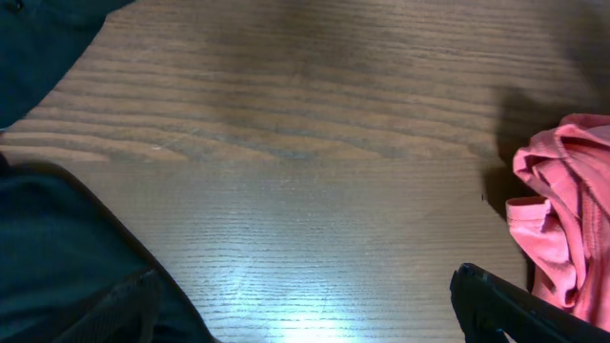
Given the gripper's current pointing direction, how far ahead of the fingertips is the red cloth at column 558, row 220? ~0.127 metres
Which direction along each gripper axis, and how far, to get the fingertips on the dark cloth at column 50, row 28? left: 0.187 metres; up: 0.068 metres; forward: 0.175 metres
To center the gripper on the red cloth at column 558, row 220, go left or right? right
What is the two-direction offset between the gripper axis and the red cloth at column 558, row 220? right: 0.196 metres; down: 0.067 metres
